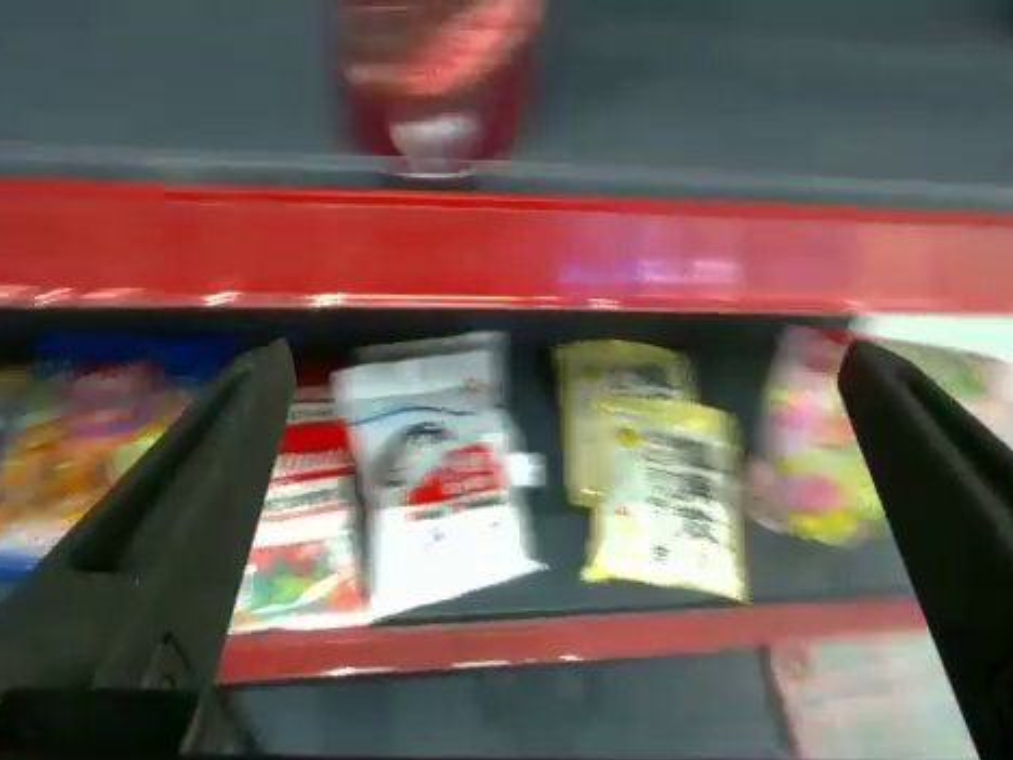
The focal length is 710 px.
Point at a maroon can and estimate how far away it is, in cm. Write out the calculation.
Pixel: (436, 53)
Edges: (345, 88), (527, 88)
Size in pixels = 527 - 345 = 182 px
Physical size: about 5.8 cm
Depth = focal length * physical size / size in pixels = 710 * 5.8 / 182 = 22.6 cm
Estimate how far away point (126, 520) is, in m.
0.080
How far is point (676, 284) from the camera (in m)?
0.264
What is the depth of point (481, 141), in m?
0.232
